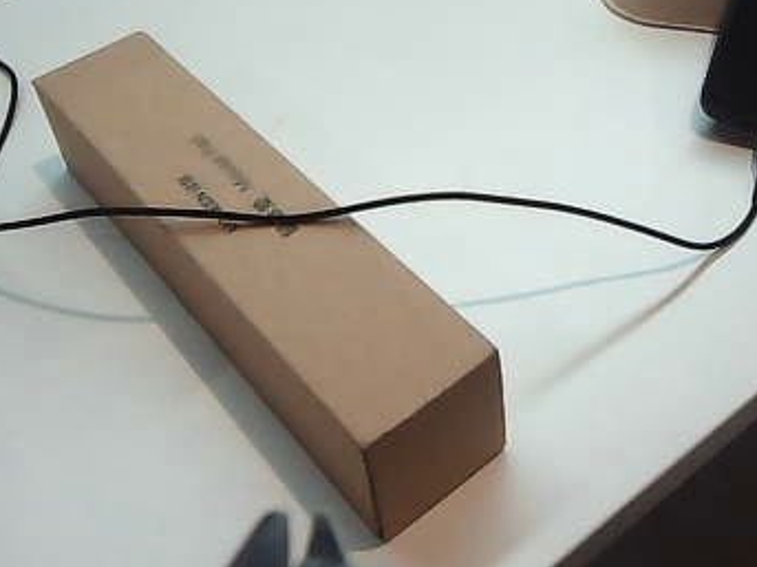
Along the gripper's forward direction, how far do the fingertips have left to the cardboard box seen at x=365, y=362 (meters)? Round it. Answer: about 0.23 meters
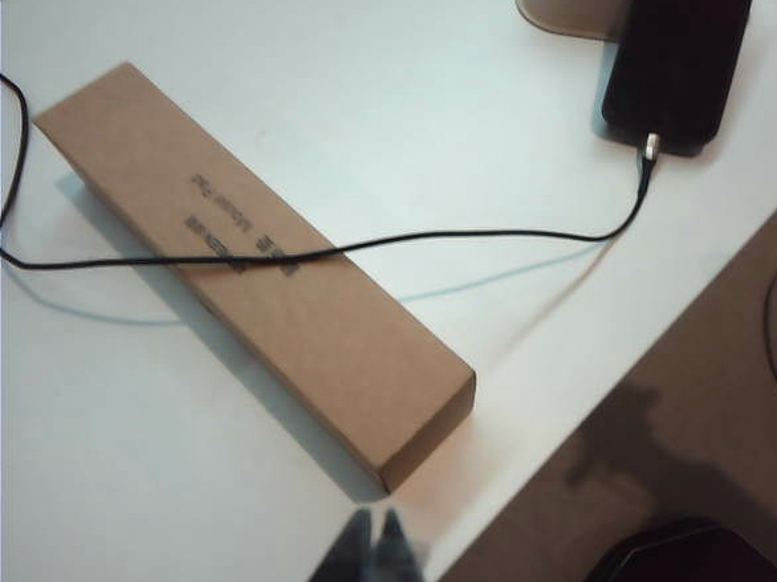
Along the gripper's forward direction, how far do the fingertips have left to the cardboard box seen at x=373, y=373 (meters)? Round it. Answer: about 0.16 meters
